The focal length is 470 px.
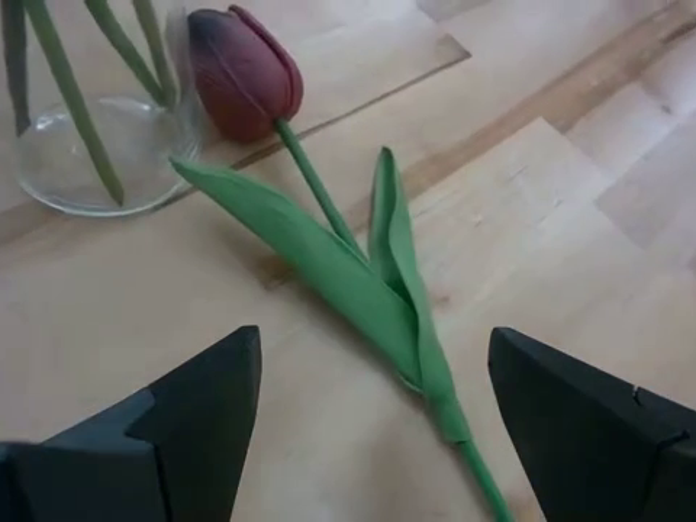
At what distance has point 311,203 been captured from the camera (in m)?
0.18

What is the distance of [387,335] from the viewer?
150 millimetres

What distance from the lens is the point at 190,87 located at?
0.17 meters

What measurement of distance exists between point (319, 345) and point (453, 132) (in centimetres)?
11.3

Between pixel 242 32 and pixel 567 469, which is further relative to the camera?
pixel 242 32

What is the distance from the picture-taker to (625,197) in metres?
0.21

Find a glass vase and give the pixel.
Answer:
[84,145]

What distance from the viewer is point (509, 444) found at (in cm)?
14.6

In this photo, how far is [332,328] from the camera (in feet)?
0.52

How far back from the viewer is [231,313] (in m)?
0.16

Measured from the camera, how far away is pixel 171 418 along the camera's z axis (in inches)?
2.50

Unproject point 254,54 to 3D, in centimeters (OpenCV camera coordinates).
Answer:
(-3.3, -7.4, 16.7)

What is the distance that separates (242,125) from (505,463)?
145mm

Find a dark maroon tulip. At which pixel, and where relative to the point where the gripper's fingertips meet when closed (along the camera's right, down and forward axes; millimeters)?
[242, 73], offset (-44, -87, 56)

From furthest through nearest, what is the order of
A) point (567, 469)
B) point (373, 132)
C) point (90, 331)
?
point (373, 132) > point (90, 331) > point (567, 469)

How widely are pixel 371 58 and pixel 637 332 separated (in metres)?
0.16

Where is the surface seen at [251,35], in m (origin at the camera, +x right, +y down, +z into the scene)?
(-0.035, -0.082, 0.170)

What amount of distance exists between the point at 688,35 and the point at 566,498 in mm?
338
